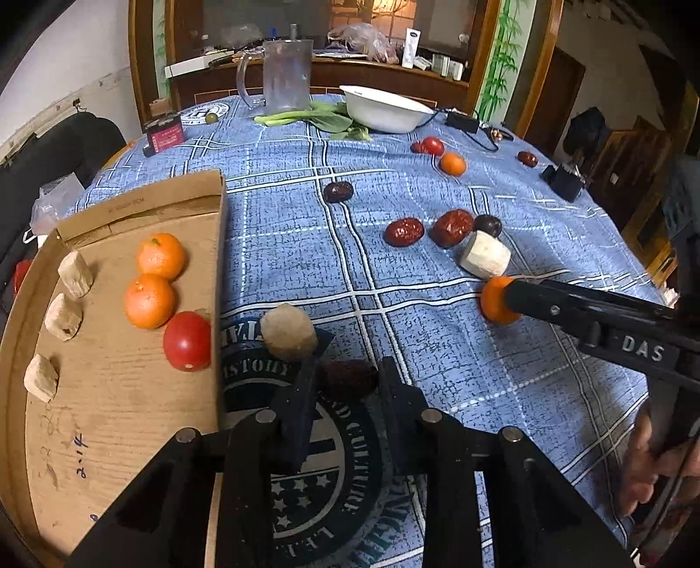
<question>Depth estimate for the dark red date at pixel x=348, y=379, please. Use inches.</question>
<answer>About 4.5 inches from the camera.</answer>
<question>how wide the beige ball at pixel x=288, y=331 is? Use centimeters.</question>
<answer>2.7 centimeters, roughly.</answer>
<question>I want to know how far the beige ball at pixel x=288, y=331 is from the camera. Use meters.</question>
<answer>Close to 0.132 meters.</answer>
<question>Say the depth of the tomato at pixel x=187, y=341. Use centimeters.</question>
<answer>It's 11.0 centimeters away.</answer>
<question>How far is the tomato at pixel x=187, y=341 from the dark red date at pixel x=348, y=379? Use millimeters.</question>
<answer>I get 78 millimeters.</answer>
